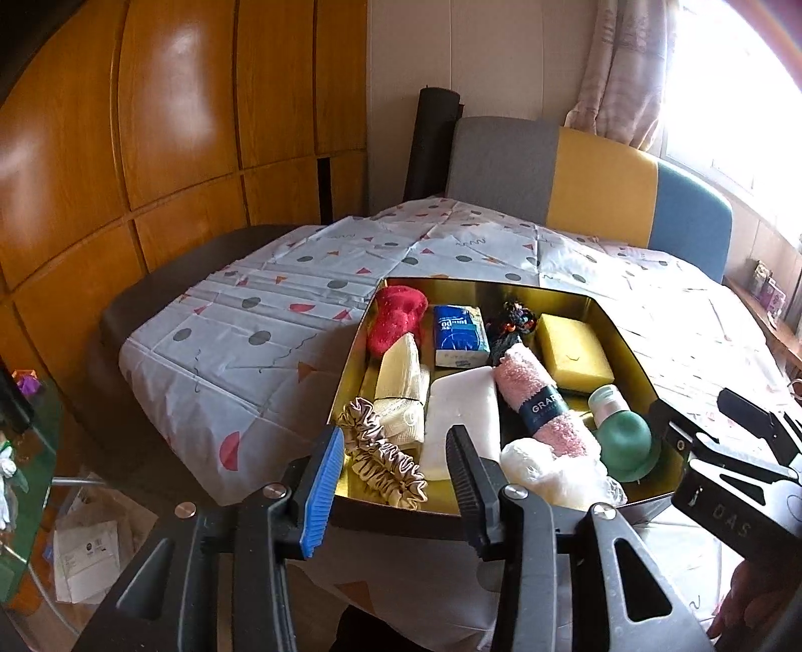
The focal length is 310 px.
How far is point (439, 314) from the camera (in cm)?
32.8
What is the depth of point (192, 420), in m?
0.26
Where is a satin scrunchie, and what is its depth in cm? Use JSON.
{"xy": [386, 456], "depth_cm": 19.7}
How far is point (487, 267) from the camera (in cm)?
50.6
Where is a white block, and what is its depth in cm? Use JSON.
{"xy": [461, 416], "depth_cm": 22.4}
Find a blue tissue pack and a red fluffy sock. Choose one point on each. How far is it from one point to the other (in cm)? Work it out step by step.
Blue tissue pack: pixel (459, 335), depth ≈ 30.1 cm
Red fluffy sock: pixel (396, 318), depth ≈ 31.6 cm
Gap in the image plane ≈ 6.5 cm
Depth gap = 31.6 − 30.1 = 1.5 cm
Total distance = √(gap in the image plane² + depth gap²) = √(6.5² + 1.5²) = 6.7 cm
